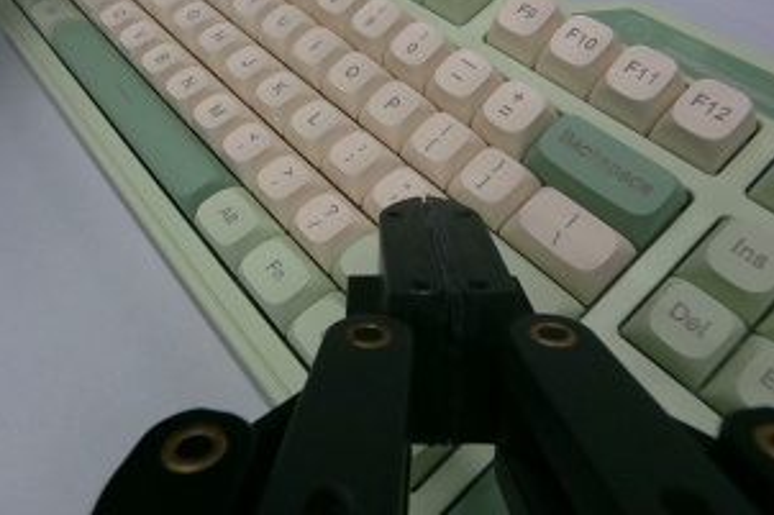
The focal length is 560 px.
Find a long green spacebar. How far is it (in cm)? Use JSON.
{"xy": [190, 172], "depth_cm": 16.5}
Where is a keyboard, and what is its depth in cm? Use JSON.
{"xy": [303, 70], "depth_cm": 17.9}
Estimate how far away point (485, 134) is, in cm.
15.1
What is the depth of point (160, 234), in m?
0.164
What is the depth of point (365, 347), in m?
0.068
